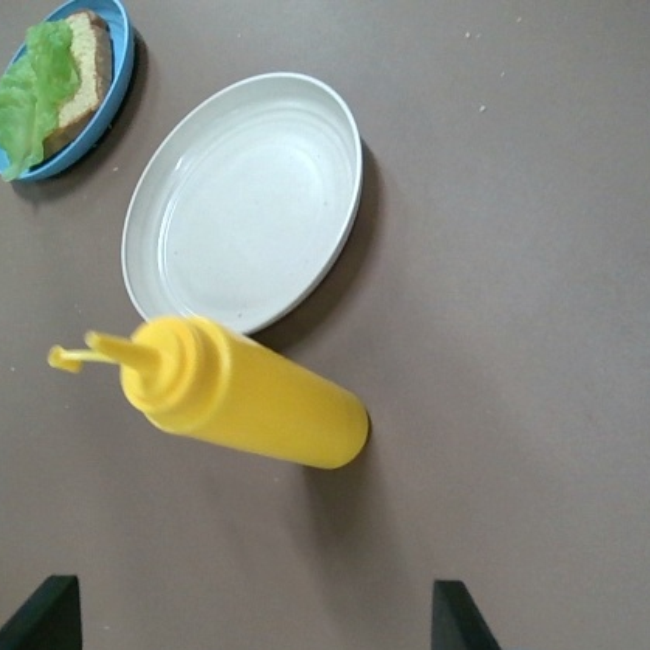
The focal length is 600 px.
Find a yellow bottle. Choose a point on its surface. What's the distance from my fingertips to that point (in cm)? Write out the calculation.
Where the fingertips would meet: at (262, 593), depth ≈ 16.4 cm
Yellow bottle: at (252, 401), depth ≈ 24.1 cm
Forward = object depth - fingertip depth = 24.1 - 16.4 = 7.7 cm
Right of the fingertips ≈ -0.9 cm
Down from the fingertips ≈ -4.9 cm
Straight-line distance = √(forward² + right² + down²) = √(7.7² + (-0.9)² + (-4.9)²) = 9.2 cm
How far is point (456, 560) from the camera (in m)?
0.297
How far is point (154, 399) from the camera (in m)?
0.220
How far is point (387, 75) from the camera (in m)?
0.399
